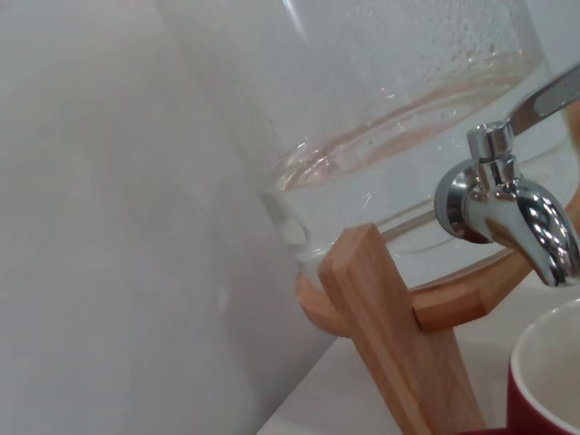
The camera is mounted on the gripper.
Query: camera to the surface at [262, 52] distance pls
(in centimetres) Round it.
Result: approx. 25 cm
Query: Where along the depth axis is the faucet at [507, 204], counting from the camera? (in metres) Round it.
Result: approx. 0.19 m
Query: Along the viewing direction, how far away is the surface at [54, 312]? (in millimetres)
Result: approx. 303 mm
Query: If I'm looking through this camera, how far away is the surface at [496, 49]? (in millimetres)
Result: approx. 215 mm
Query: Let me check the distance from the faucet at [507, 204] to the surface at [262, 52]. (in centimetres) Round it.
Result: approx. 13 cm
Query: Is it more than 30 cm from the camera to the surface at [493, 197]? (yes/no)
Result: no
